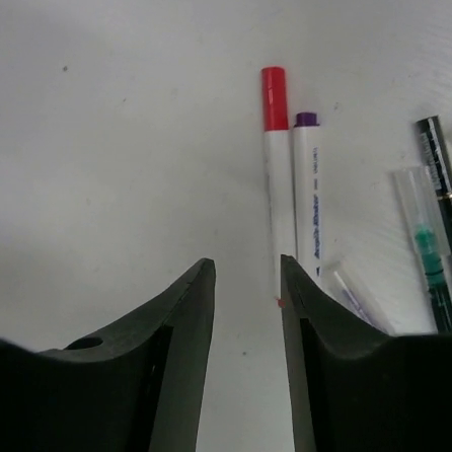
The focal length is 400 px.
- Is the purple cap to the gripper's left or to its right?
- Right.
- how far do I still have to push forward to be even with the purple cap
A rough figure will do.
- About 8 cm.
